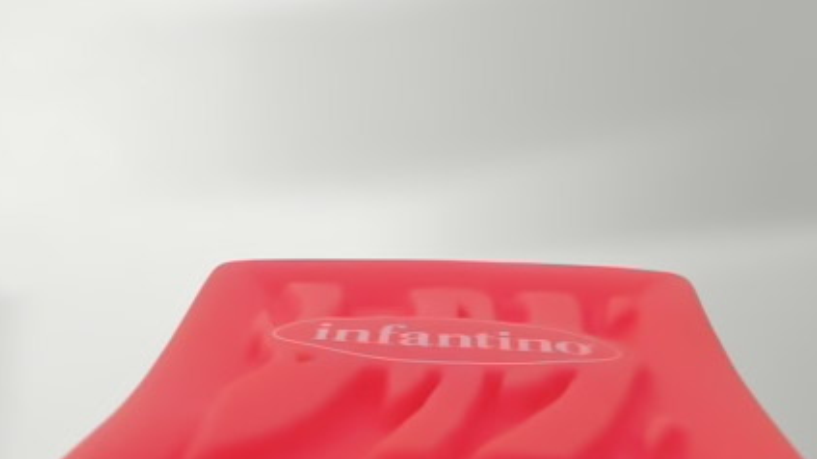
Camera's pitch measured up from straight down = 14°
